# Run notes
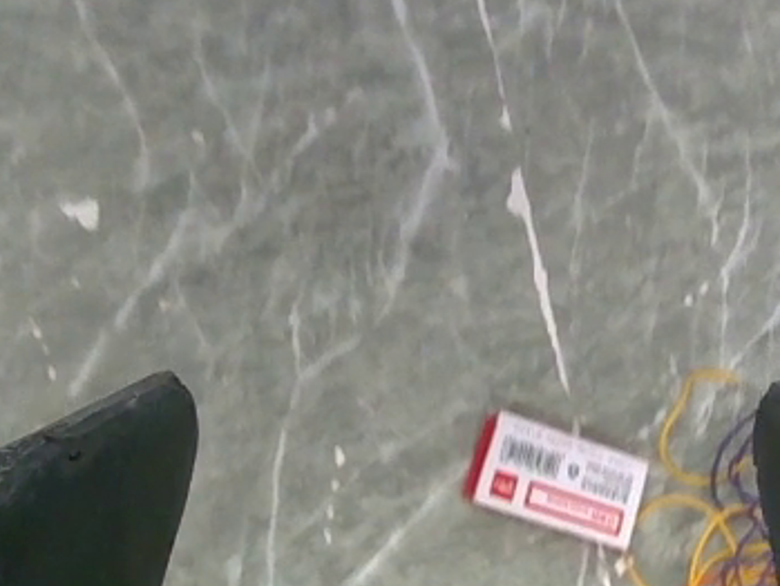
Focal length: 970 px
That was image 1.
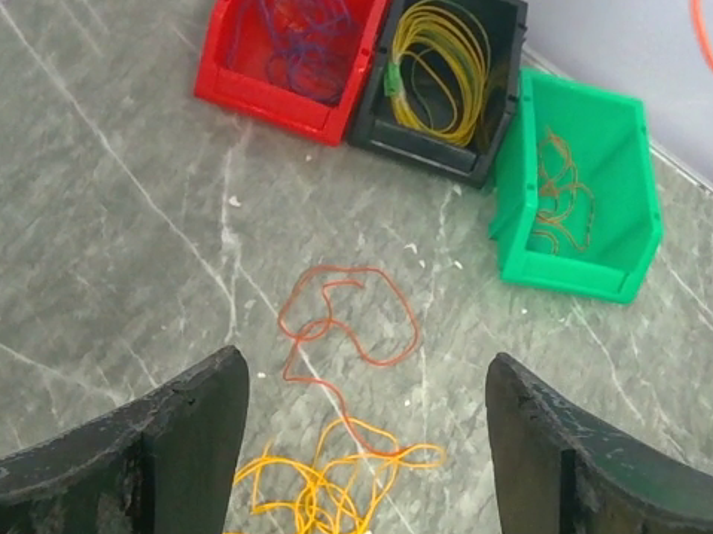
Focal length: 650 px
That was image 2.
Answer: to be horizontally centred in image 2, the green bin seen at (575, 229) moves left.
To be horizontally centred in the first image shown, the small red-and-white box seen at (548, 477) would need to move left.
